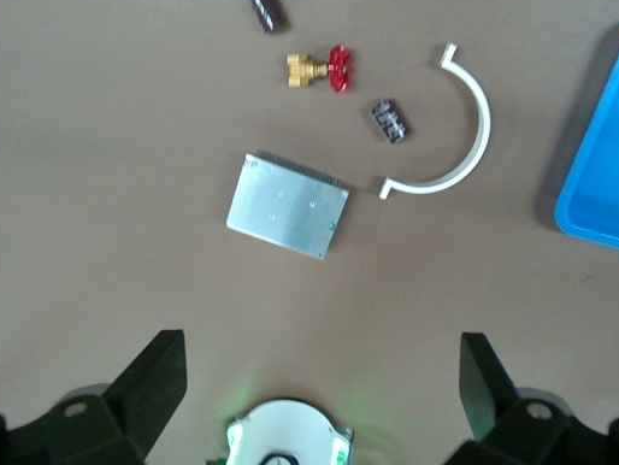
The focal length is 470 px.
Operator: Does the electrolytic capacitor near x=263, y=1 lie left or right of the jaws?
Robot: Left, that's it.
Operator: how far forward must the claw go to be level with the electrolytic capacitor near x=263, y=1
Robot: Still 370 millimetres.
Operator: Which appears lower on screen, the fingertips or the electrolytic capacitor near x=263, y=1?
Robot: In the photo, the fingertips appear lower than the electrolytic capacitor near x=263, y=1.
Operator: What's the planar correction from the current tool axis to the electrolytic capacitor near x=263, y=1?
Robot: You'd move 88 millimetres left and 228 millimetres up.
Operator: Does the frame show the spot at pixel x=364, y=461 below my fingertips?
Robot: Yes.
